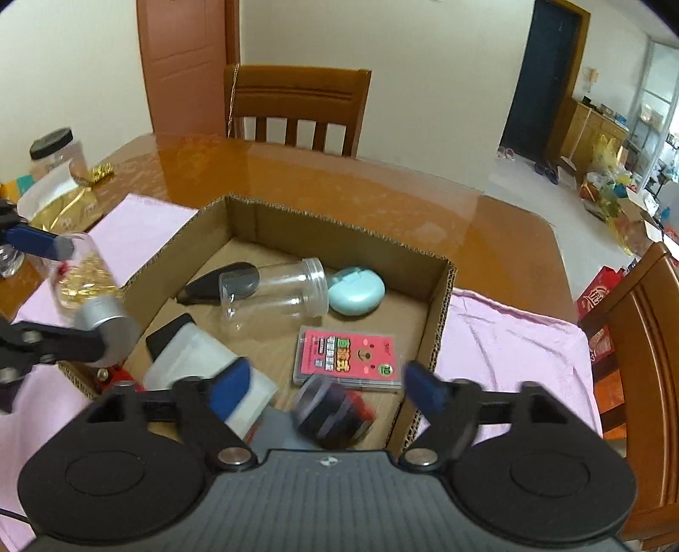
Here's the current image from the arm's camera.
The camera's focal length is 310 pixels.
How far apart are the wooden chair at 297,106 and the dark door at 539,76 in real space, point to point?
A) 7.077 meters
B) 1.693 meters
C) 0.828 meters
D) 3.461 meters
D
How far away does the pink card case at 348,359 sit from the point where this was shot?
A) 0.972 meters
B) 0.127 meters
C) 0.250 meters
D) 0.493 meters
C
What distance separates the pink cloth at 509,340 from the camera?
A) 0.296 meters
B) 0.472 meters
A
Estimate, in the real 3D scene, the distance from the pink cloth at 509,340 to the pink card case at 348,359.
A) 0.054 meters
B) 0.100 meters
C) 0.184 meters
C
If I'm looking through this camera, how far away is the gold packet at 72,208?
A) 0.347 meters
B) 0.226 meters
A
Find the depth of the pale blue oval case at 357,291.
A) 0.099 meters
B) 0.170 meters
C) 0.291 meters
C
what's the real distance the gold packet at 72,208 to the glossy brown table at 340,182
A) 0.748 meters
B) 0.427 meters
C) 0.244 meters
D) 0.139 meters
B
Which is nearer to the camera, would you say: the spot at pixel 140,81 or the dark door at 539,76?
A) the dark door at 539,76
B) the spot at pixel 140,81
B
